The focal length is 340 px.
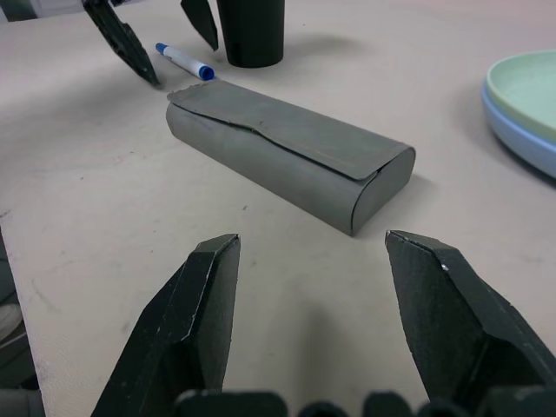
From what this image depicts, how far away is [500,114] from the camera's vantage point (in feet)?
0.610

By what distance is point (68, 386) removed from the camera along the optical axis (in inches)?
4.47

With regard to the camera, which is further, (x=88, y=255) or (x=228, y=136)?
(x=228, y=136)

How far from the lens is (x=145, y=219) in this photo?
0.174 metres

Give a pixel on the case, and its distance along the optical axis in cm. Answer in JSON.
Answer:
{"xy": [287, 148], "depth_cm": 16.5}

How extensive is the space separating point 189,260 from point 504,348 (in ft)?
0.211

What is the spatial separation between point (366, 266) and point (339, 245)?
0.62 inches

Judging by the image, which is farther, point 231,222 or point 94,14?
point 94,14

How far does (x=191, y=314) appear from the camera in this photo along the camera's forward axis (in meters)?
0.065

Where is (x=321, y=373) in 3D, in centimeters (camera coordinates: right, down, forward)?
(1.5, 5.4, 11.2)

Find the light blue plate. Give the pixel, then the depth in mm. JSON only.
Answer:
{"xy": [519, 141], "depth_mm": 175}

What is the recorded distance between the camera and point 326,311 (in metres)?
0.130

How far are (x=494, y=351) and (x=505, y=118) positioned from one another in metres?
0.166

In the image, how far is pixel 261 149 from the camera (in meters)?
0.175

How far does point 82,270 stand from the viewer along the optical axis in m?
0.151

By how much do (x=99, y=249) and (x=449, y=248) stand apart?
0.485 ft

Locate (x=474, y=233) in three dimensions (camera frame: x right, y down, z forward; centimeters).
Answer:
(9.1, 1.0, 15.5)

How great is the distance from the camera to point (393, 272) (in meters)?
0.108

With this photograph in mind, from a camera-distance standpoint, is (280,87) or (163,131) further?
(280,87)
